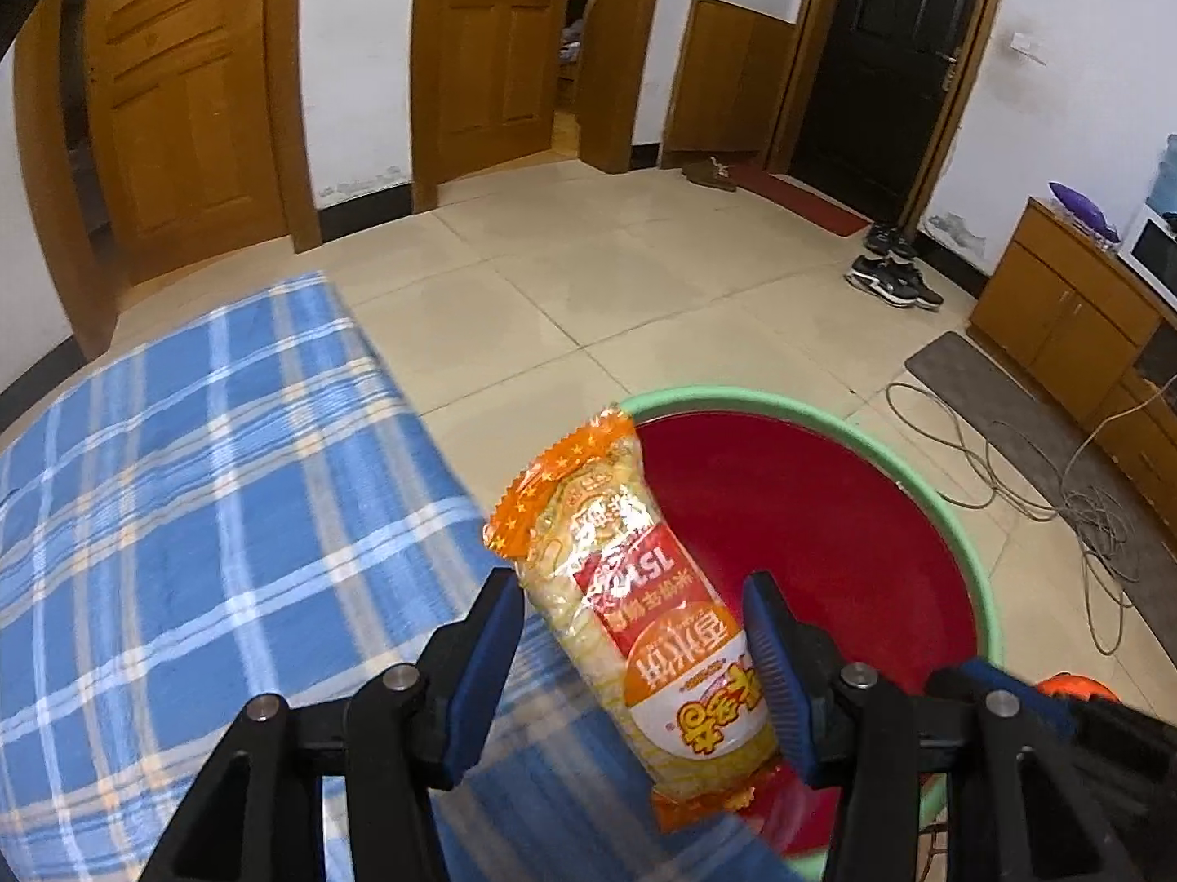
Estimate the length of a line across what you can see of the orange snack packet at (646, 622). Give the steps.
Actual size: about 3.6 cm
Edges: (573, 662), (712, 587)
Apparent size = sqrt((712 - 573)^2 + (662 - 587)^2) = 158 px
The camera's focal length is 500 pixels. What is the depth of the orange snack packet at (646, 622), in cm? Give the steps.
Depth = focal length * actual size / apparent size = 500 * 3.6 / 158 = 11.4 cm
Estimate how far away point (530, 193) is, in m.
1.71
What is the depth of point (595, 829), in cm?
11.8
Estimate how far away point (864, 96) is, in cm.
185.5
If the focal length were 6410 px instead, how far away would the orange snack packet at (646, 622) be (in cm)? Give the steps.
Depth = focal length * actual size / apparent size = 6410 * 3.6 / 158 = 146.1 cm
